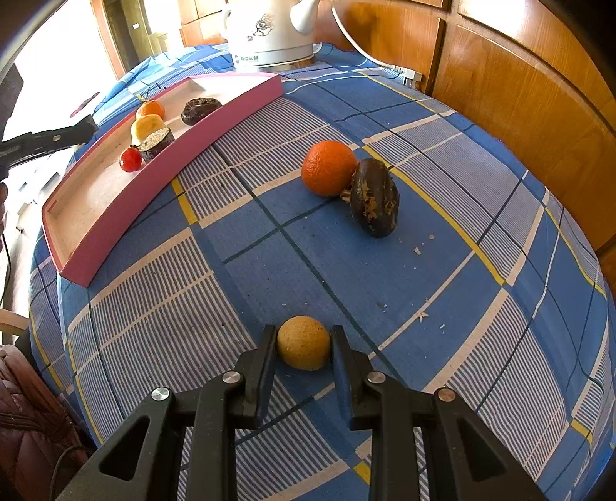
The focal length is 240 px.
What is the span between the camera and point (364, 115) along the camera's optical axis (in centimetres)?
21.1

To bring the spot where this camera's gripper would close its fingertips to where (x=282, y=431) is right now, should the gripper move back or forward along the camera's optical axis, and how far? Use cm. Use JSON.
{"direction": "back", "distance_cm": 2.9}

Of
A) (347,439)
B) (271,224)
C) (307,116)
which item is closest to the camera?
(347,439)

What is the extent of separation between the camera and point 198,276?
0.138 meters

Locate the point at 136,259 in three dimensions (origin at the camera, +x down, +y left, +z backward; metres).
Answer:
(-0.007, 0.123, -0.142)

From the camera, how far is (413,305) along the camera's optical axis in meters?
0.129

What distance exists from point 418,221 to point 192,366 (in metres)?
0.175

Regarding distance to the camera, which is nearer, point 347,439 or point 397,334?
point 347,439

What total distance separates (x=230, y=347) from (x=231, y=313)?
0.019 meters

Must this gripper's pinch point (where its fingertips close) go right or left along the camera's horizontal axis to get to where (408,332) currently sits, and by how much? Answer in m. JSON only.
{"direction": "right", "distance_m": 0.059}

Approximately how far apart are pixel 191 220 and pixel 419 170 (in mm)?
190

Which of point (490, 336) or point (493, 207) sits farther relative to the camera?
point (493, 207)

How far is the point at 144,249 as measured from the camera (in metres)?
0.146

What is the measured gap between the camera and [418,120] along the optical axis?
8.38 inches

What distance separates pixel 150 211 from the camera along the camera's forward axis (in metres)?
0.160

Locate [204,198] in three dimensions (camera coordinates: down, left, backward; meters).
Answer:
(-0.054, 0.075, -0.163)

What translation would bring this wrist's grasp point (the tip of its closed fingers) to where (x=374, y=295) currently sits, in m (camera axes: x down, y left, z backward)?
(-0.021, -0.040, -0.003)

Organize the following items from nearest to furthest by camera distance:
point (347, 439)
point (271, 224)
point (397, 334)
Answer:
point (347, 439)
point (397, 334)
point (271, 224)

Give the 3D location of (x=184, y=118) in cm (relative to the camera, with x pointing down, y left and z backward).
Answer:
(-16.6, 13.1, -19.8)

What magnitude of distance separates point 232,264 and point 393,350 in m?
0.107

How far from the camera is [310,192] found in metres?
0.165

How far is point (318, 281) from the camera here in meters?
0.137

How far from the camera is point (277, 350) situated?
0.110m

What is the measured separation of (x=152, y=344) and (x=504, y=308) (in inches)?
9.33

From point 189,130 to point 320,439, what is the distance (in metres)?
0.236

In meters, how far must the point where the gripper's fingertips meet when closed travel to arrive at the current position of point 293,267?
0.040
